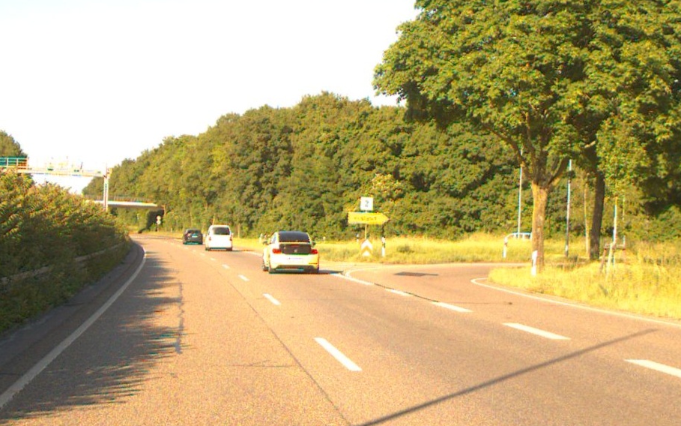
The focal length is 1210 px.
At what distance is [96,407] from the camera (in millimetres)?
10503

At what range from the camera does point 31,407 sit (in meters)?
10.5

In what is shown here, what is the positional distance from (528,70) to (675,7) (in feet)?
20.3

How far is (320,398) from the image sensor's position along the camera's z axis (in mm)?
11447

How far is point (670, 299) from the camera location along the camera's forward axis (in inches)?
1096

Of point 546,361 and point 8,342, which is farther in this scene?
point 8,342

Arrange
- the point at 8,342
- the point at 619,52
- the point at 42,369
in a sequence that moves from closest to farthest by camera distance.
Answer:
1. the point at 42,369
2. the point at 8,342
3. the point at 619,52

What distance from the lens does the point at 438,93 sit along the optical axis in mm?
43564

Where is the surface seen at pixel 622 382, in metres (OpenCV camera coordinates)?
(2.97, 1.72, 13.07)

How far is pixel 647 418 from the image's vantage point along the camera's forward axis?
10.6 meters

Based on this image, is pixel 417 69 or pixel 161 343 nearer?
pixel 161 343

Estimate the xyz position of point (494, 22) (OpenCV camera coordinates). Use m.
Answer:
(5.38, -6.38, 43.11)

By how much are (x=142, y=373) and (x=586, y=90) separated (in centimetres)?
3137

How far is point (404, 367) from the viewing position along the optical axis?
1421 cm

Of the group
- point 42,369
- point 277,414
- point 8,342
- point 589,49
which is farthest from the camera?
point 589,49

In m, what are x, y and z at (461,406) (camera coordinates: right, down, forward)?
(1.10, 1.68, 11.12)

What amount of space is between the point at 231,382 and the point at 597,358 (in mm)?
5485

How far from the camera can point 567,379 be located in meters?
13.3

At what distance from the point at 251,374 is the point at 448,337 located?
574 cm

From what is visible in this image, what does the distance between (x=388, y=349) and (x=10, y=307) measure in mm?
5567

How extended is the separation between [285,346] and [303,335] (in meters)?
1.82

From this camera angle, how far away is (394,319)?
2194 centimetres
